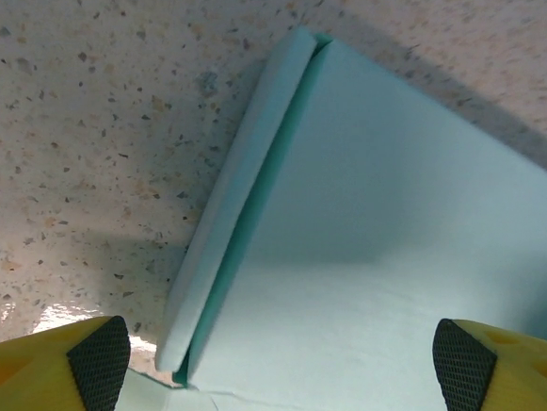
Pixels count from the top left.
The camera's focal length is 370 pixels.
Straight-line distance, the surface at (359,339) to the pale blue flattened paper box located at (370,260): 27mm.
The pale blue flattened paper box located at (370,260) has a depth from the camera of 117mm.
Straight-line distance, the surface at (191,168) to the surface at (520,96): 153mm.
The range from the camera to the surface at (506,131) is 170mm.
